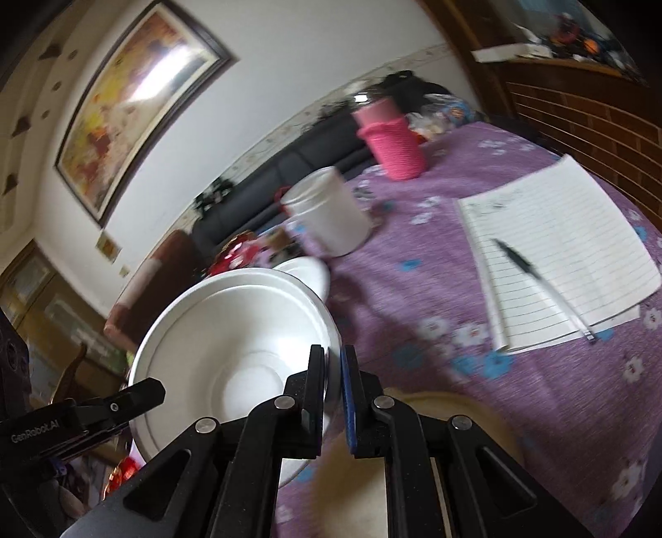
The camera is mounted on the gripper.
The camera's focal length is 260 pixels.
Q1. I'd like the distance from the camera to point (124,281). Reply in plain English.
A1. It's roughly 209.6 centimetres from the lens.

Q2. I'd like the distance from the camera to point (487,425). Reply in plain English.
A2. It's roughly 11.5 centimetres from the lens.

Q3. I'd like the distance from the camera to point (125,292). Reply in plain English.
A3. It's roughly 116.9 centimetres from the lens.

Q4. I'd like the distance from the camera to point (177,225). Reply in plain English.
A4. It's roughly 172.5 centimetres from the lens.

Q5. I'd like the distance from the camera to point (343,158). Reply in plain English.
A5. It's roughly 120.9 centimetres from the lens.

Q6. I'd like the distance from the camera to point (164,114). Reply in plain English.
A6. It's roughly 115.0 centimetres from the lens.

